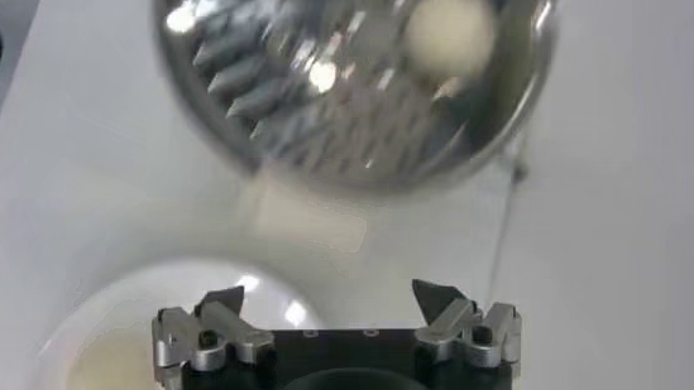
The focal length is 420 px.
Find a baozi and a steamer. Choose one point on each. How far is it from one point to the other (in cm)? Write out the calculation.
Baozi: at (450, 33), depth ≈ 33.9 cm
Steamer: at (285, 120), depth ≈ 32.7 cm
Offset across the image ≈ 15.4 cm
Depth offset = 33.9 - 32.7 = 1.2 cm
Total distance = √(offset across the image² + depth offset²) = √(15.4² + 1.2²) = 15.4 cm
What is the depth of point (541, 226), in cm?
56.4
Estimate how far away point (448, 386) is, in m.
0.139
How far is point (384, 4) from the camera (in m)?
0.353
